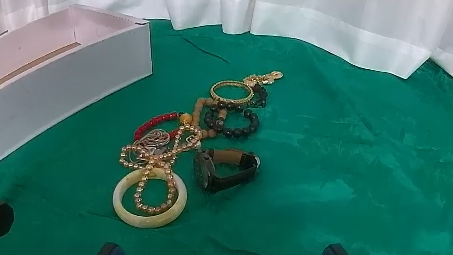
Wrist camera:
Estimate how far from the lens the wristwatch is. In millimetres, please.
292 millimetres
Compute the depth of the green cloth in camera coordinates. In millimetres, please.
339 millimetres
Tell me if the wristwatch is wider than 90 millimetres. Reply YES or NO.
NO
